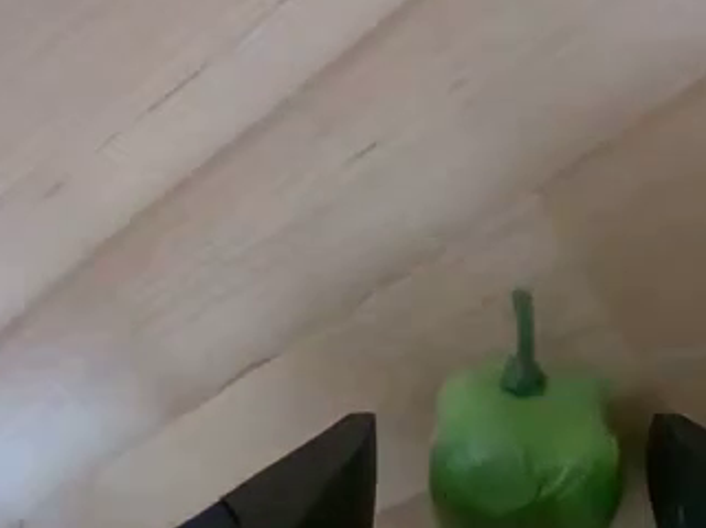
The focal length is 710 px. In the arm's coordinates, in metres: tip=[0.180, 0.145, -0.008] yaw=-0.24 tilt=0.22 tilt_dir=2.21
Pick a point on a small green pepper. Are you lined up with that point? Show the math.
Small green pepper: pixel (524, 498)
Spot straight below the gripper: (518, 448)
Gap right in the image ≈ 0.003 m
Gap up in the image ≈ 0.001 m
Image right, in the arm's axes = (cos(yaw), sin(yaw)) = (cos(-0.24), sin(-0.24)) = (0.971, -0.238)
Image up, in the arm's axes = (-sin(yaw), cos(yaw)) = (0.238, 0.971)
Move = gap right × image right + gap up × image up = 0.003 × (0.971, -0.238) + 0.001 × (0.238, 0.971) = (0.003, 0.000) m
Goal = tip + move = (0.180, 0.145) + (0.003, 0.000) = (0.183, 0.145) m
Distance to move = √(0.003² + 0.000²) = 0.003 m
Lined up (within 0.02 m)? 0.003 < 0.02, so yes
